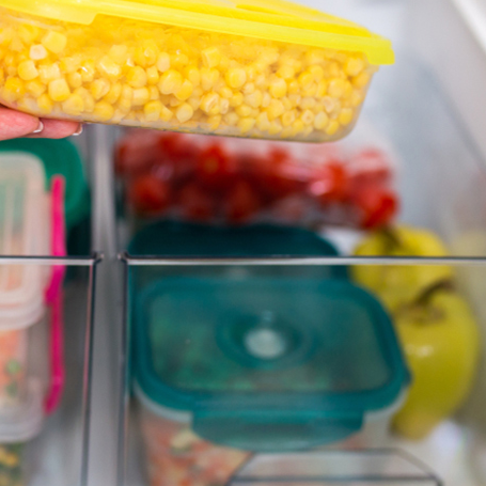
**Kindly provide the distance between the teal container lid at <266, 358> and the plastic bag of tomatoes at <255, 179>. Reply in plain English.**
Looks like 0.166 m.

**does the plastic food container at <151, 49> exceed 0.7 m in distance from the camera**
No.

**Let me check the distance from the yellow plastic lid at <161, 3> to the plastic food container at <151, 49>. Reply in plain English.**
I get 0.019 m.

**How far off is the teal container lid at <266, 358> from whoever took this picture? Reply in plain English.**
0.564 m from the camera.

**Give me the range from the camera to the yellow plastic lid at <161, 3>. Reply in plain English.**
0.444 m from the camera.

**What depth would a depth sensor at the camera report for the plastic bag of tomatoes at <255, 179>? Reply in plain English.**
Approximately 0.703 m.

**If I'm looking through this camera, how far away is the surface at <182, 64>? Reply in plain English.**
The surface at <182, 64> sits about 0.450 m away.

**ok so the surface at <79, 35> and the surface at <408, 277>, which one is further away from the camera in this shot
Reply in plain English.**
The surface at <408, 277> is the more distant one.

